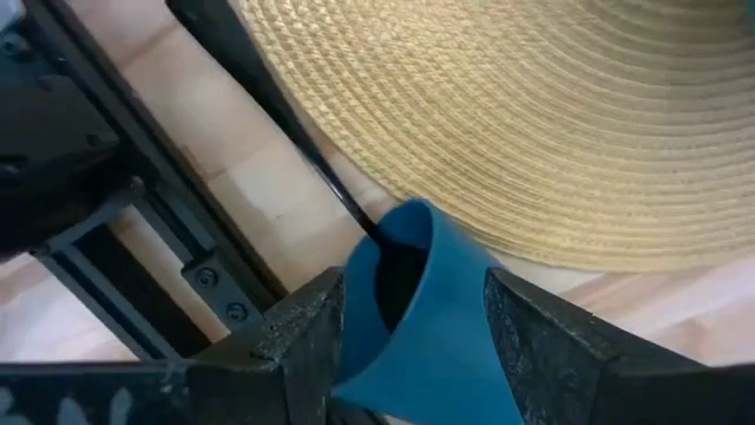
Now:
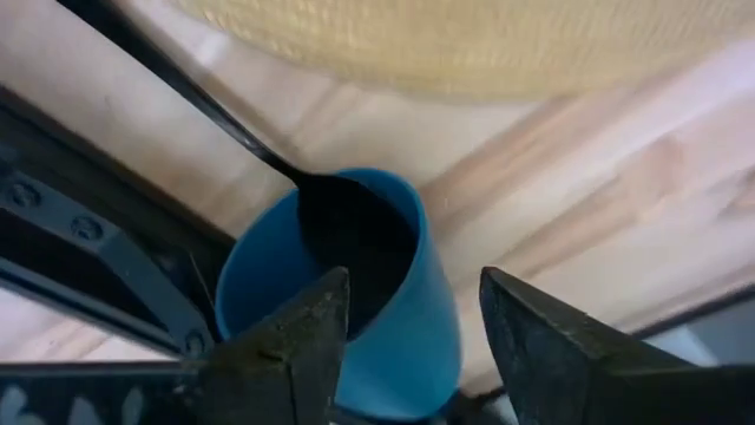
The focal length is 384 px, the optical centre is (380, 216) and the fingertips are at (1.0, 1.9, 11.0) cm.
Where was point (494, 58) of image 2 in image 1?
[569, 241]
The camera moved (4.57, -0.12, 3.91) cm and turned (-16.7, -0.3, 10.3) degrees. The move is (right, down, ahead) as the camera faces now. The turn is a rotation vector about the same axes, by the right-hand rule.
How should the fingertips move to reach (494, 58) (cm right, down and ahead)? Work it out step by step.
Same point in image 1: (569, 241)
Lens distortion: small
Corrected for the turn = (569, 241) rotated by (16.7, 0.3, -10.3) degrees = (570, 92)
Parallax in x = 570 - 494 = 76 px
Pixels from centre = 570 - 380 = 190 px
Depth = (focal length * move right - pixels from centre * move ahead) / parallax = (384 * 4.57 - 190 * 3.91) / 76 = (1754.88 - 742.9) / 76 = 1011.98 / 76 = 13.3 cm
Right of the camera = (x - centre x) * depth / focal length = (494 - 380) * 13.3 / 384 = 3.9 cm
Down from the camera = (y - centre y) * depth / focal length = (58 - 216) * 13.3 / 384 = -5.5 cm
Offset = (right, down, depth) - fingertips = (3.9, -5.5, 13.3) - (1.0, 1.9, 11.0) = (2.9, -7.4, 2.3) cm
Is that point where the fingertips would close? no
